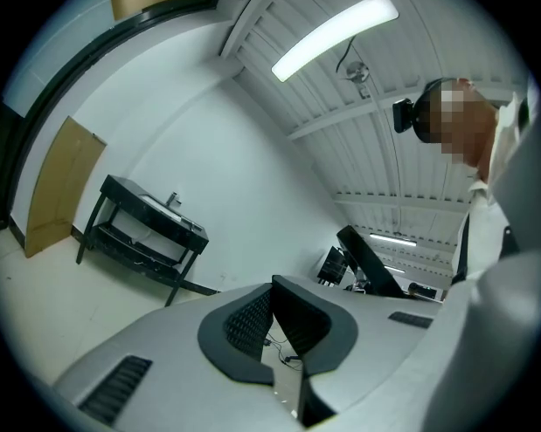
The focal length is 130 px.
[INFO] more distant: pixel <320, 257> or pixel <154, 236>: pixel <320, 257>
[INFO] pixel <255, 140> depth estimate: 168 centimetres
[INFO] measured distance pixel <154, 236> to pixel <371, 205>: 347 centimetres
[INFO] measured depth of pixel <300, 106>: 152 centimetres
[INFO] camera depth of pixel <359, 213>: 303 centimetres
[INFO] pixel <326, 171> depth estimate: 245 centimetres
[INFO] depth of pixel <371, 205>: 228 centimetres
